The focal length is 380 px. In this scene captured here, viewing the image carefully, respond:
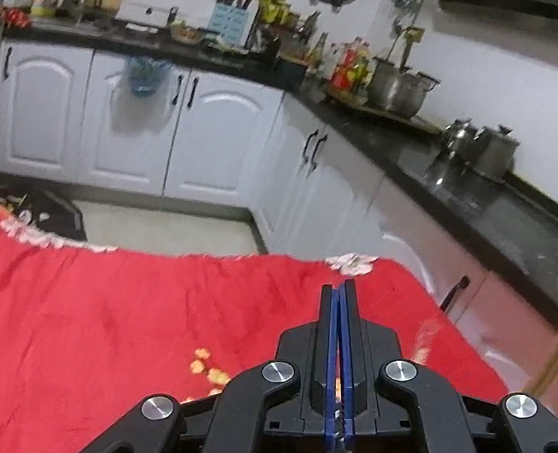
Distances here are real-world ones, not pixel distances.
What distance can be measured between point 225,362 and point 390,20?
201.3 centimetres

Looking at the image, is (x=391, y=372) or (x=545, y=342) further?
(x=545, y=342)

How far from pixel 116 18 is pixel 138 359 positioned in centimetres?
188.5

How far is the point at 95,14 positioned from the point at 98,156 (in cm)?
76.1

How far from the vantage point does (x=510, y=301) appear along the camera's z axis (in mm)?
541

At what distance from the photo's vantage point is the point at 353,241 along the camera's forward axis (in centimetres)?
101.4

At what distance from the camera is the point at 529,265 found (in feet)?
1.725

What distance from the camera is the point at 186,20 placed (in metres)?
1.748

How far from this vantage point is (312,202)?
4.132 ft

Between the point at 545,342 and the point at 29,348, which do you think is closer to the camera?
the point at 29,348

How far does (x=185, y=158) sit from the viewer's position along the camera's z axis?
162.8 cm

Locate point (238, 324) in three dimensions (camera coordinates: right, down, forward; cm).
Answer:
(-5.4, 12.5, 47.9)

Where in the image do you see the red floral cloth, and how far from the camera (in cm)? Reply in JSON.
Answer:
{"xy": [84, 340], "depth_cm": 38.0}

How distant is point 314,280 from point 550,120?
0.985 meters

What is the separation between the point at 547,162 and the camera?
985 millimetres

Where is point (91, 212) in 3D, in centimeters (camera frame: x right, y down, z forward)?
(-84.3, -5.2, 156.5)

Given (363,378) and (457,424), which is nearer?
(457,424)

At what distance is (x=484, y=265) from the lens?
0.603 metres
